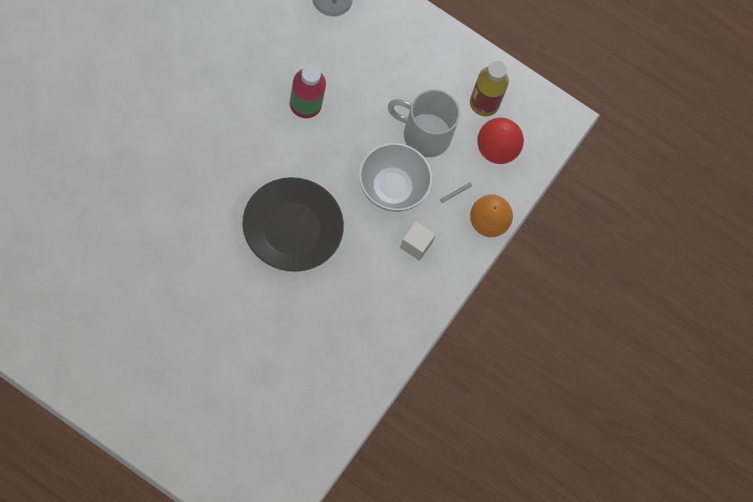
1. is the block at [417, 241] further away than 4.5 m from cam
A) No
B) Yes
A
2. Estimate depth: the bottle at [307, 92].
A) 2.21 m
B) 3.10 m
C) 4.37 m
B
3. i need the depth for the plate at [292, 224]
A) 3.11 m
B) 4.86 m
A
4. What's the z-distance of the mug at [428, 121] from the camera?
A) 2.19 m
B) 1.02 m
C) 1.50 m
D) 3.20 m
D
